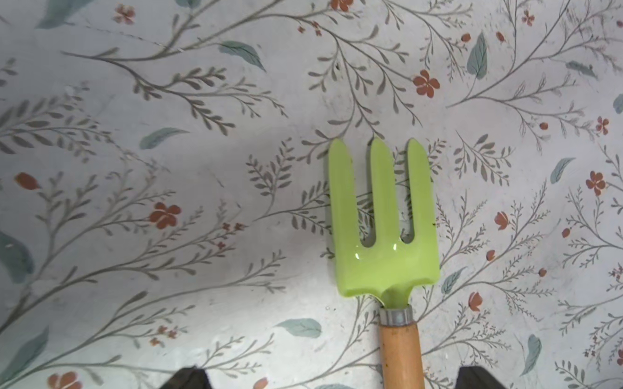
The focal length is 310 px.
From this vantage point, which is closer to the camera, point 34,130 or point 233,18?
point 34,130

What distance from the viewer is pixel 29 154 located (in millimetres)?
162

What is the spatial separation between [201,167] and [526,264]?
22.1cm

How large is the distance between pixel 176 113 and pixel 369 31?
0.12 meters

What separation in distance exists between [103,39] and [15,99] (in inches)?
1.89

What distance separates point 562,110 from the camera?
225mm

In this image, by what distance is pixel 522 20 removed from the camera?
226mm

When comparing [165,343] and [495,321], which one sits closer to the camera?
[165,343]

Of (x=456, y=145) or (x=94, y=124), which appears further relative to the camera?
(x=456, y=145)

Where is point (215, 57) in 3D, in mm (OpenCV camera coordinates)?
(-52, -71, 182)

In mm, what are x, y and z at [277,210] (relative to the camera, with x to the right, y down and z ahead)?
(-19, 9, 179)

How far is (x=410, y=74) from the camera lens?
0.20m

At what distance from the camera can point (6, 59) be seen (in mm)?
165

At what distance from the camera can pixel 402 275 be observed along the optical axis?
0.18 metres

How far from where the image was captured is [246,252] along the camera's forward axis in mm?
174

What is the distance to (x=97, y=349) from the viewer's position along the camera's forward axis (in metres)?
0.16

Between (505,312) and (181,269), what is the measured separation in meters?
0.21

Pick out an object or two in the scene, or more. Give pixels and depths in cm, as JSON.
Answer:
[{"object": "floral mat", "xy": [108, 171], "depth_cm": 16.7}, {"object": "rake", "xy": [385, 260], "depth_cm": 18.1}]
